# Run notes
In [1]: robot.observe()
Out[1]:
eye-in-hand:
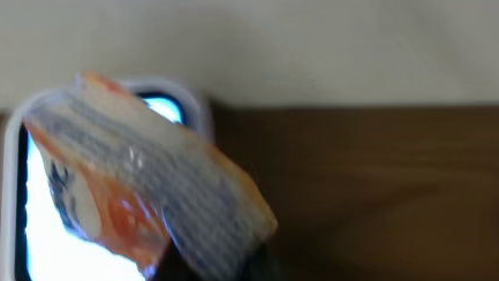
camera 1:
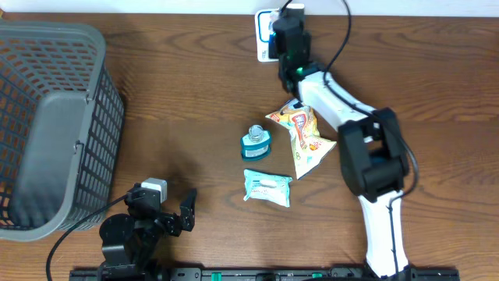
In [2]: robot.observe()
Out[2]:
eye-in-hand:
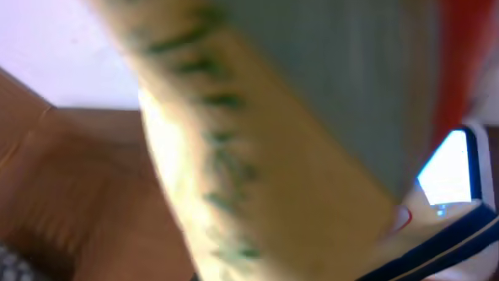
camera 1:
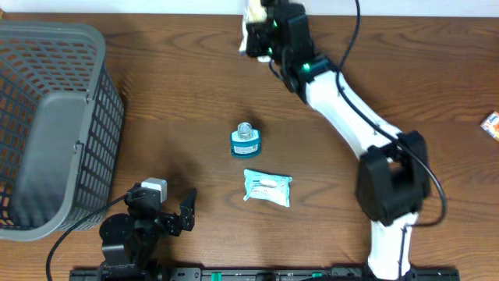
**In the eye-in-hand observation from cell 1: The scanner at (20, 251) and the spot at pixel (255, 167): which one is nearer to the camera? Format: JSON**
{"result": "scanner at (20, 251)"}

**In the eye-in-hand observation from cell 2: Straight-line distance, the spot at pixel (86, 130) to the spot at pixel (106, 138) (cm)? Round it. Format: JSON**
{"result_cm": 8}

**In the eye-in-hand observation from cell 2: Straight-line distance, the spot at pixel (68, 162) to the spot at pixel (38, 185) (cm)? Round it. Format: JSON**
{"result_cm": 7}

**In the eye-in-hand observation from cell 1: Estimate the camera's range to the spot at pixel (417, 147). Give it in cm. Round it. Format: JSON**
{"result_cm": 26}

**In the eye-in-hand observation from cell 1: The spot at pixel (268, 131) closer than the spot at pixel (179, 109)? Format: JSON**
{"result": false}

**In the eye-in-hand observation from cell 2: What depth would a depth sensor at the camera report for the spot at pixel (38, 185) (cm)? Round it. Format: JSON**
{"result_cm": 52}

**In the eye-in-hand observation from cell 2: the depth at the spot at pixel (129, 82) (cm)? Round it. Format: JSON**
{"result_cm": 48}

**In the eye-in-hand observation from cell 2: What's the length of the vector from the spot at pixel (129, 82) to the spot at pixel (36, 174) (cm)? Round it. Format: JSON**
{"result_cm": 29}

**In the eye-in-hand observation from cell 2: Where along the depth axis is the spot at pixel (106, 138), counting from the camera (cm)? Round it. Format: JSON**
{"result_cm": 52}

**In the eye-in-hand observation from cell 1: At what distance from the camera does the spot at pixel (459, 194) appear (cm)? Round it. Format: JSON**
{"result_cm": 24}

